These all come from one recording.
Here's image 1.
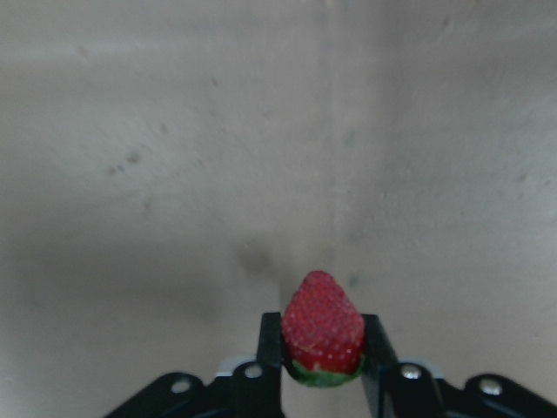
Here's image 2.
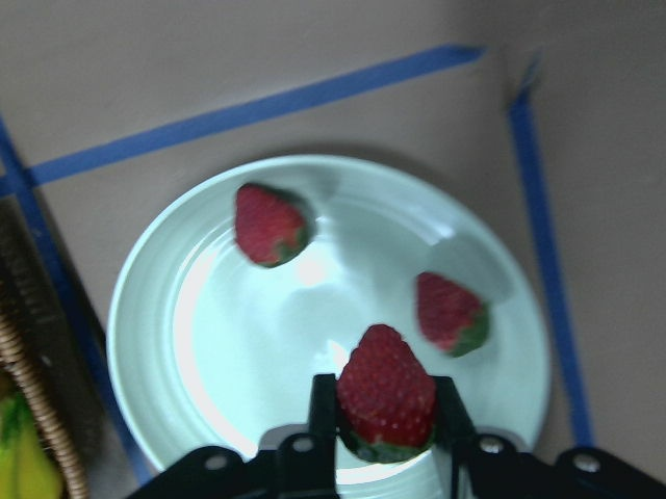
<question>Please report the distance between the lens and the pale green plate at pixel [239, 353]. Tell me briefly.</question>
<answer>Maybe 0.245 metres.</answer>
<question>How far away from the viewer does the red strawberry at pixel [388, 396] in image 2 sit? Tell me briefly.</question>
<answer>I'd estimate 0.136 metres.</answer>
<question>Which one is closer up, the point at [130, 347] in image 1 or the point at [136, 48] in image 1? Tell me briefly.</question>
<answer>The point at [136, 48] in image 1 sits closer.</answer>
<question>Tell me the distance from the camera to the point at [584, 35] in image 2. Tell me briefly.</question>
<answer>Maybe 0.199 metres.</answer>
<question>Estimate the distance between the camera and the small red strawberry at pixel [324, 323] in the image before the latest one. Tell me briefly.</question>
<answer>Roughly 0.135 metres from the viewpoint.</answer>
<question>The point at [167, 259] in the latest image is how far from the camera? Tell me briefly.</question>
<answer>Close to 0.226 metres.</answer>
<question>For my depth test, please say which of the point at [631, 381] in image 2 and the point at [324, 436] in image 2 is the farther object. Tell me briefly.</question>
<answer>I'd go with the point at [631, 381] in image 2.</answer>
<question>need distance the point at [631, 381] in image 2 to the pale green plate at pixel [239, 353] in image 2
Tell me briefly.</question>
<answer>About 0.194 metres apart.</answer>
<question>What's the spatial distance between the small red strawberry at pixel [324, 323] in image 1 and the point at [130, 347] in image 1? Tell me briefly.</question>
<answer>I get 0.086 metres.</answer>
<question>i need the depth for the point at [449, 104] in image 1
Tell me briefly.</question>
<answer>The depth is 0.155 metres.</answer>
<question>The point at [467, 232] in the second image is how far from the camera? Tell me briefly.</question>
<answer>Looks like 0.201 metres.</answer>
